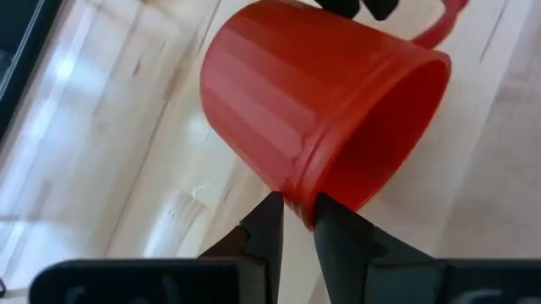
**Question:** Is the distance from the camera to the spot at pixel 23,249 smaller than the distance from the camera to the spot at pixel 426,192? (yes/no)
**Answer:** No.

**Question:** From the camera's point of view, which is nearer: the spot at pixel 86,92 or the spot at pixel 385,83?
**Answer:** The spot at pixel 385,83.

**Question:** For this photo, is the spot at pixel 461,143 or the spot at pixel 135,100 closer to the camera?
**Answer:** The spot at pixel 461,143.

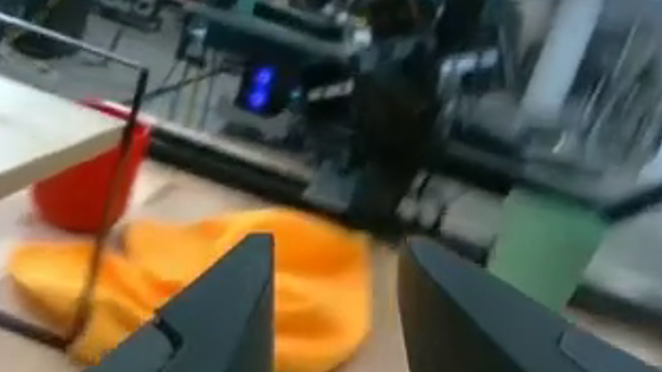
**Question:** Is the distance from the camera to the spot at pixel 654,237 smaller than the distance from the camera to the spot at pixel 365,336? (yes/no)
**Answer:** No.

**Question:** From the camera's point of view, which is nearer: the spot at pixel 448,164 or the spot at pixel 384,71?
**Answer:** The spot at pixel 384,71.

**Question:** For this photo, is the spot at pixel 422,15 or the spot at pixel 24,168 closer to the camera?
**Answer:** The spot at pixel 24,168.

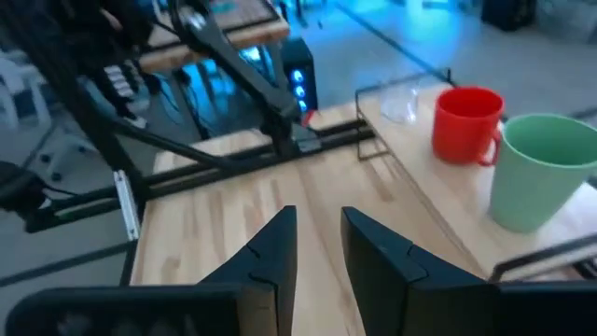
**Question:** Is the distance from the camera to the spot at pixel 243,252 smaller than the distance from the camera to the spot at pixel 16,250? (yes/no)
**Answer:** Yes.

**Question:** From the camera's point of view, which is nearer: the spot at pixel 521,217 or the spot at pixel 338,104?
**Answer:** The spot at pixel 521,217.

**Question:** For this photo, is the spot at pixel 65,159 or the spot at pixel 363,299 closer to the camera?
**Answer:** The spot at pixel 363,299.

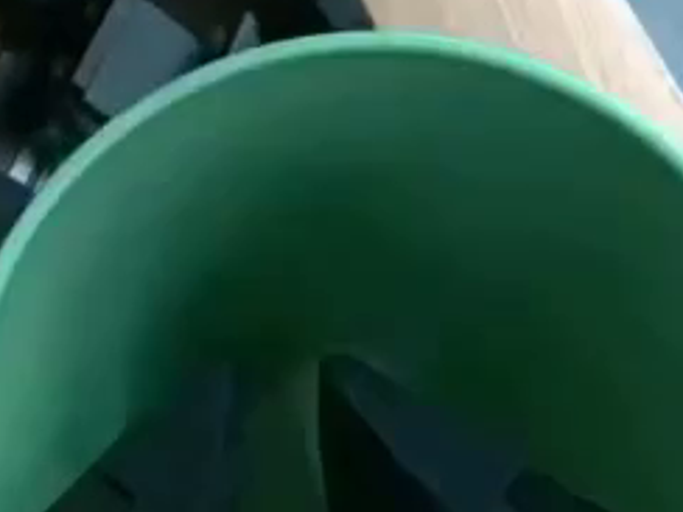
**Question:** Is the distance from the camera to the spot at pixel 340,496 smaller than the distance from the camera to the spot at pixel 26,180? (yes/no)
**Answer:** Yes.

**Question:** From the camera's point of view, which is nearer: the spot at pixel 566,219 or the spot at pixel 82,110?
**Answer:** The spot at pixel 566,219.

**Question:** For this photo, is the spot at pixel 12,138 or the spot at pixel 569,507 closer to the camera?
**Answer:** The spot at pixel 569,507.

